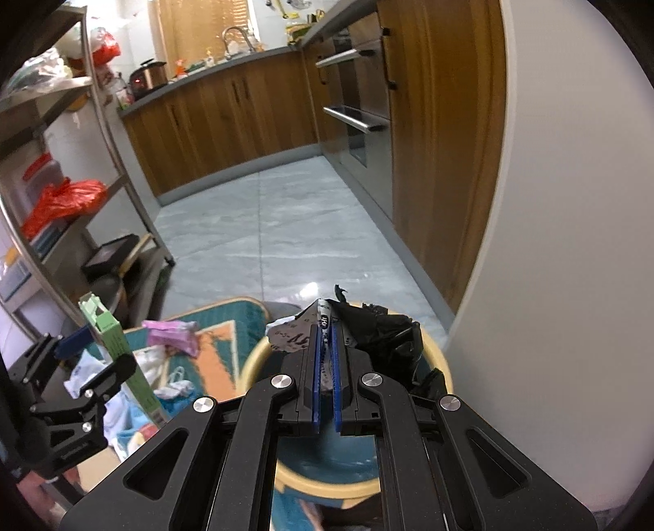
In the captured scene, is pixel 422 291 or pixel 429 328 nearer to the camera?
pixel 429 328

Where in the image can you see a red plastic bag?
(61,201)

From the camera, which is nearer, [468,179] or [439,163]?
[468,179]

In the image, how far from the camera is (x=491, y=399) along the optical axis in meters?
0.220

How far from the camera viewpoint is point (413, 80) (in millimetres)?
347

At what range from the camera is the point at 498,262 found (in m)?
0.186

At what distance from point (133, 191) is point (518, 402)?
113.4 centimetres

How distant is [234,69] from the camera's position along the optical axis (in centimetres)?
103.1

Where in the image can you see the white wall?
[551, 204]

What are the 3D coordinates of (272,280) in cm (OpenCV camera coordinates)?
(-17.4, 3.3, 78.9)

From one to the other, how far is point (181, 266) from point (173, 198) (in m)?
0.857

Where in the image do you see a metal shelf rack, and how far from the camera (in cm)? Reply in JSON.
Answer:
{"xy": [122, 172], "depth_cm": 62.3}

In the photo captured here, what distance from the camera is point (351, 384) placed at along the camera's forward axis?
0.080 metres

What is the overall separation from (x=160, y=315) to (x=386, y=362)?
2.917ft

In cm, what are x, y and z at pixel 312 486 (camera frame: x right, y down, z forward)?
(-1.5, 21.8, 18.4)

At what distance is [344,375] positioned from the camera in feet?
0.270

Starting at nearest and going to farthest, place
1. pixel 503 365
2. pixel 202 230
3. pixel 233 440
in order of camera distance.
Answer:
pixel 233 440 < pixel 503 365 < pixel 202 230

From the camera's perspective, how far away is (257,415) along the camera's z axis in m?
0.061

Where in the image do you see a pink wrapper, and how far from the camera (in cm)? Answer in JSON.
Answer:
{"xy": [171, 333], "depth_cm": 34.0}

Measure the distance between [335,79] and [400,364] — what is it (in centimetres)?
98.7

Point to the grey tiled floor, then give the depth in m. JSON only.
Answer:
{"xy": [278, 228], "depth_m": 0.998}

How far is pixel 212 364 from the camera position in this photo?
13.40 inches
